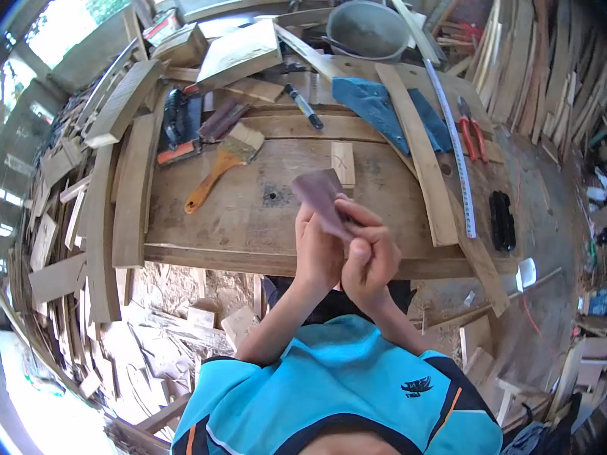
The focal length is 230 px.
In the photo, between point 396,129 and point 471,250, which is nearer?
point 471,250

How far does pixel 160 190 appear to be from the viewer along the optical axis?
38.6cm

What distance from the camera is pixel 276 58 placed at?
369 mm

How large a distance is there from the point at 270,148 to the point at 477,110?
492 mm

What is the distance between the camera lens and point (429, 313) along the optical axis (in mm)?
1060

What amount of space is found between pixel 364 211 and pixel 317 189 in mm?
49

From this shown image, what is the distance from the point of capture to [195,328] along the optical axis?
1125 mm

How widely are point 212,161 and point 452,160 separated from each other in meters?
0.449

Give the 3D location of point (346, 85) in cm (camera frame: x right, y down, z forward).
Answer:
(8.3, -27.4, 38.6)

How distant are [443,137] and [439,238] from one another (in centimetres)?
21.3

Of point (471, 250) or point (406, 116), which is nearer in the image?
point (471, 250)

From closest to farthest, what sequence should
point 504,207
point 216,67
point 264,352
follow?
point 264,352 → point 504,207 → point 216,67

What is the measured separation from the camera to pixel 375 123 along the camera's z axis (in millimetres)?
372

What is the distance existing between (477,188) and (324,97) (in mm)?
351

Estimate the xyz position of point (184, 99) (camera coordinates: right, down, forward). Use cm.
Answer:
(-26.7, -29.2, 42.3)

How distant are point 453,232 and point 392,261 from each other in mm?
173

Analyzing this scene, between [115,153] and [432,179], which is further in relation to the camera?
[115,153]

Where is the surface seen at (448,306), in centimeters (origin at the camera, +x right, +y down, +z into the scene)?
(79.9, 43.3, 105.5)

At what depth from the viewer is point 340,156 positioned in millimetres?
363

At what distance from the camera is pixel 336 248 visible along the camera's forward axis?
9.31 inches

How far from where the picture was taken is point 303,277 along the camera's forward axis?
0.781 ft

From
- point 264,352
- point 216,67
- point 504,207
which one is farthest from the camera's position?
point 216,67

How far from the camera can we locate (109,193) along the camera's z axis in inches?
14.37
